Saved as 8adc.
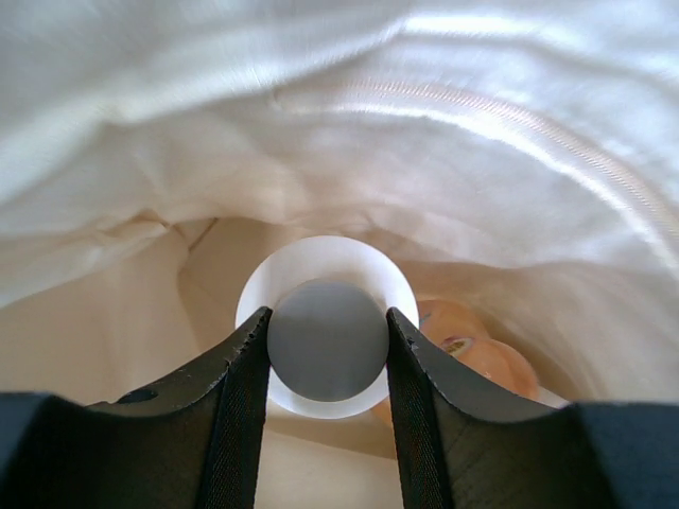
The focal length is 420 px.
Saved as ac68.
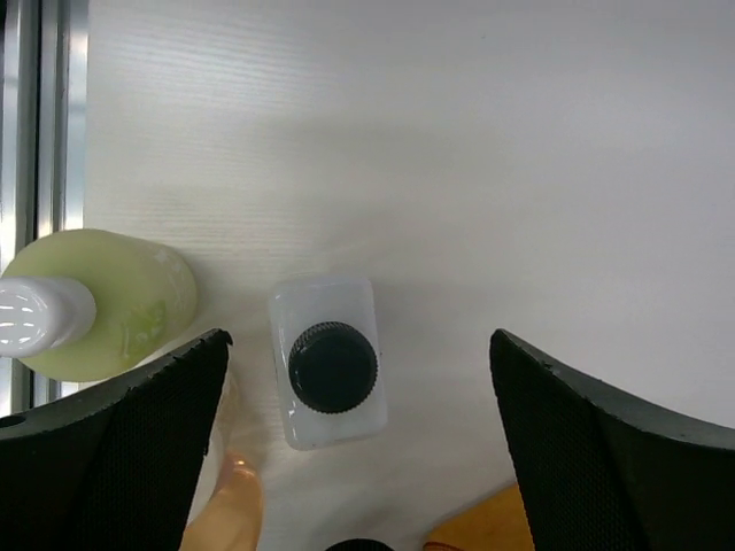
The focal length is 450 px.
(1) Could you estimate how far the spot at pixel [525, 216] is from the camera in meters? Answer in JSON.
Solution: {"estimate_m": 0.381}
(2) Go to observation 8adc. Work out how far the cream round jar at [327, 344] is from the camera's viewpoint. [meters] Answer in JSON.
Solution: {"estimate_m": 0.131}
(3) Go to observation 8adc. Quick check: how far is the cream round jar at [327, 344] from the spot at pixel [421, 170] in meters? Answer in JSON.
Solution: {"estimate_m": 0.074}
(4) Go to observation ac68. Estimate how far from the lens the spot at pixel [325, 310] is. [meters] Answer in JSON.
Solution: {"estimate_m": 0.189}
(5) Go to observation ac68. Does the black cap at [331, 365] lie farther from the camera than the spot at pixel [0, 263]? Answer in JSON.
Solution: {"estimate": false}
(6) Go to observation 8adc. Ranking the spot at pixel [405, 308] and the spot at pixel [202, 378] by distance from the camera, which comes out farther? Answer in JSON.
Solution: {"estimate": "spot at pixel [405, 308]"}
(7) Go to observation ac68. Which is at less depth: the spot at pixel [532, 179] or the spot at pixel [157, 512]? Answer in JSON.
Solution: {"estimate": "spot at pixel [157, 512]"}
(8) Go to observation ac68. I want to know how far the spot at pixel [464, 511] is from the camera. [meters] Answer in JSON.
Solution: {"estimate_m": 0.373}
